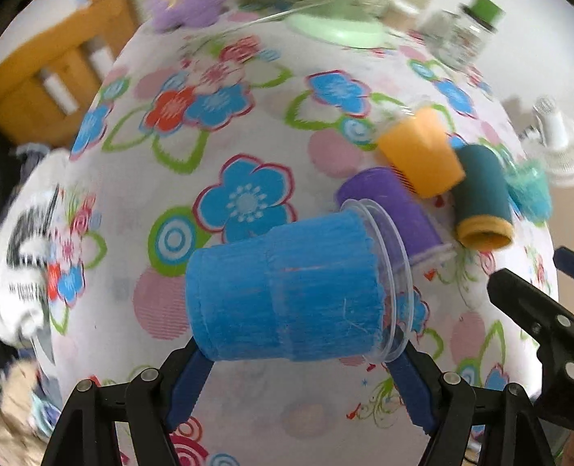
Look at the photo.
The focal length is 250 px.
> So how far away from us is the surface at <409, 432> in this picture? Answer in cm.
16.0 centimetres
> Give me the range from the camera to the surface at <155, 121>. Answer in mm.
222 millimetres
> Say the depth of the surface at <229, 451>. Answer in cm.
14.5 centimetres
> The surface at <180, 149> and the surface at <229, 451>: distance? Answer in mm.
276 millimetres
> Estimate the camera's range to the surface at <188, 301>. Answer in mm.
87 millimetres
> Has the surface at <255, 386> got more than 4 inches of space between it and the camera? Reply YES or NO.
YES
